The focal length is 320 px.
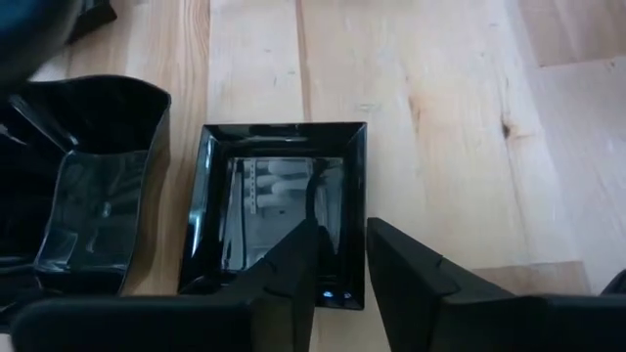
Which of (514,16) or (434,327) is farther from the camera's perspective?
(514,16)

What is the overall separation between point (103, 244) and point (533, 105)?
0.184 meters

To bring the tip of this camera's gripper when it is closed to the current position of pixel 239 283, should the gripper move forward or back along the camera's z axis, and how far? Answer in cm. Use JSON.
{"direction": "back", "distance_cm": 4.6}

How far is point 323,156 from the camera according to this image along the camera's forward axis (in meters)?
0.120

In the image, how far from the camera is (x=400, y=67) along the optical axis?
0.135 m

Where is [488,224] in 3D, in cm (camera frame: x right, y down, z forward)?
(6.2, 1.6, 11.2)

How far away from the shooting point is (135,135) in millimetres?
132

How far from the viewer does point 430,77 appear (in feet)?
0.431

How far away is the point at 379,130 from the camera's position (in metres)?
0.129

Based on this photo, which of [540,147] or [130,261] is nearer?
[130,261]

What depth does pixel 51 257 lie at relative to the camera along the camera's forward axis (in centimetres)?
13.4

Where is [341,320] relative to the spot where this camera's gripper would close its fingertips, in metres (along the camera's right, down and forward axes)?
(-0.001, 0.031, 0.002)

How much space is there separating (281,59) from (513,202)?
11.2 cm

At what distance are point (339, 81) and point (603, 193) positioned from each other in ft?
0.345

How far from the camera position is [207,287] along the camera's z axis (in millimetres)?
112

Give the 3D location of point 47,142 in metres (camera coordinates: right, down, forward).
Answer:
(-0.117, -0.016, 0.137)

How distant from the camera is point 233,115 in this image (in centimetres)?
14.1

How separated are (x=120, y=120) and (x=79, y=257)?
0.200 ft

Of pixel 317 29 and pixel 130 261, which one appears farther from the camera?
pixel 317 29

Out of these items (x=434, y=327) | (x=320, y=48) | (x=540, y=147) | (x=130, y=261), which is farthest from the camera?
(x=320, y=48)

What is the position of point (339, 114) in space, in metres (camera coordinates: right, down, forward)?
(0.010, -0.027, 0.133)

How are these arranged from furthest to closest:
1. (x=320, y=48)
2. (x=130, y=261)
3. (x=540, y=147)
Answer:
(x=320, y=48) → (x=540, y=147) → (x=130, y=261)

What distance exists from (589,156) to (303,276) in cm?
11.4

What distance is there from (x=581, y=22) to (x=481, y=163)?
0.075m

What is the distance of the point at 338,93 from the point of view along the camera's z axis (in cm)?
13.6

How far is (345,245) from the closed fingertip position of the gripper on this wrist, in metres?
0.004

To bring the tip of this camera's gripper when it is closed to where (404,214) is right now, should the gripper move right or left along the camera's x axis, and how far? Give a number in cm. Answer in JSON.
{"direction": "right", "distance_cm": 2.3}
